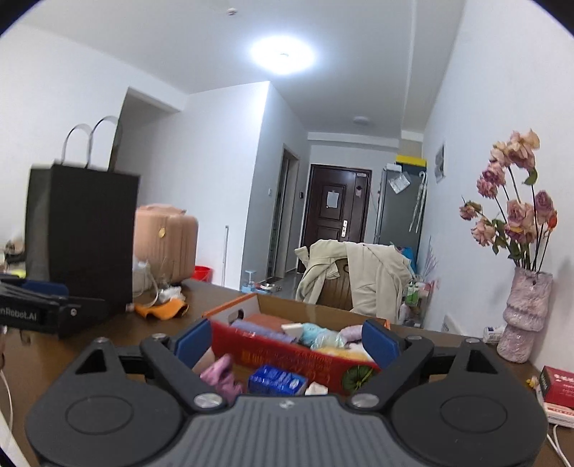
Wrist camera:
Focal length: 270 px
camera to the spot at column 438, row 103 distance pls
~2.07m
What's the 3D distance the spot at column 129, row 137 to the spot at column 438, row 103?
~4.52m
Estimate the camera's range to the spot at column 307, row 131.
~4.57m
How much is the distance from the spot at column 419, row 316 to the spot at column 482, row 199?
~1.21m
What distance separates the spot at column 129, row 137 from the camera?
~3.59m
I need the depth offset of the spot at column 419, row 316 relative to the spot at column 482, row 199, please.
~0.93m
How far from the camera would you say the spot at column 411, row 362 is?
~0.07m
